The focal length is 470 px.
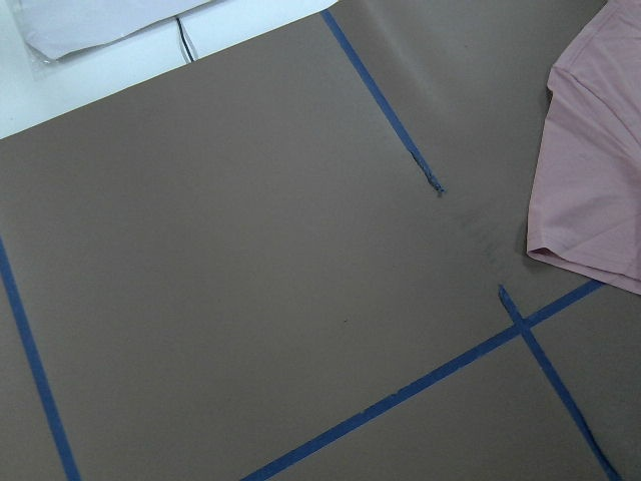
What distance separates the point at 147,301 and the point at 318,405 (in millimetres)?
180

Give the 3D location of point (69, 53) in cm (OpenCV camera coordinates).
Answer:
(-32.6, -24.6, 60.2)

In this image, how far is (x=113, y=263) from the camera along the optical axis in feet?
1.414

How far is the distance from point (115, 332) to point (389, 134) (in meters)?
0.323

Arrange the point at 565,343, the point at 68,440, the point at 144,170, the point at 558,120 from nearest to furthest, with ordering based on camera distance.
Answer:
1. the point at 68,440
2. the point at 565,343
3. the point at 144,170
4. the point at 558,120

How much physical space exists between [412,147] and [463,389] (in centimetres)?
23.8

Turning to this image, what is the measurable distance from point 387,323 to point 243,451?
0.165 meters

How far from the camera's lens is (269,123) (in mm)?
477

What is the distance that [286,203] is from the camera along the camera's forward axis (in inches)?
17.89

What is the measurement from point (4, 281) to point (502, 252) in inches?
18.29

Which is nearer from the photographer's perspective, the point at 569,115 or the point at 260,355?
the point at 260,355

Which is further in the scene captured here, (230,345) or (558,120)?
(558,120)

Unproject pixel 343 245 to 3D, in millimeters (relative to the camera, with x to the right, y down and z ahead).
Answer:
(21, 2, 445)

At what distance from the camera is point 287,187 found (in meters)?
0.459

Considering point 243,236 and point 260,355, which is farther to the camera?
point 243,236

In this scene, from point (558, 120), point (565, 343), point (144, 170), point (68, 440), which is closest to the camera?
point (68, 440)

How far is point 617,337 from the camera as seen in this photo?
1.414ft

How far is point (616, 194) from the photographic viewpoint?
0.471 metres

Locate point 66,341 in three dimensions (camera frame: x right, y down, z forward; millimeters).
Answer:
(-224, 86, 410)

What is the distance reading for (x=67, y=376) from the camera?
0.402 meters

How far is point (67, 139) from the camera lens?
0.463m

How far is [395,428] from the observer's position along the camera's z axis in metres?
0.401

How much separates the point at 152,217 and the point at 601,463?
18.06 inches
